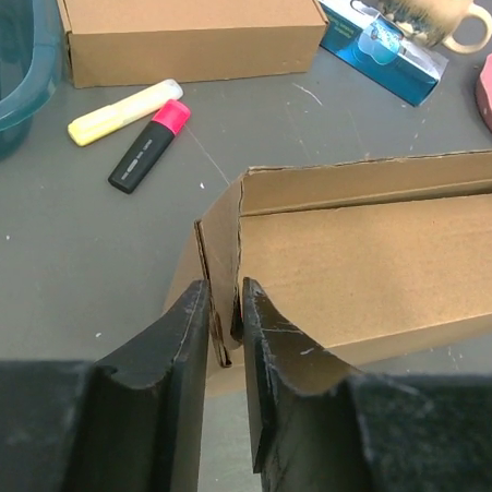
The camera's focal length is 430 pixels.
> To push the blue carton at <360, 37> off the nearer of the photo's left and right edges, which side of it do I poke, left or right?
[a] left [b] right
a
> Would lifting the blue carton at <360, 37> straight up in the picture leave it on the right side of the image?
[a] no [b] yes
b
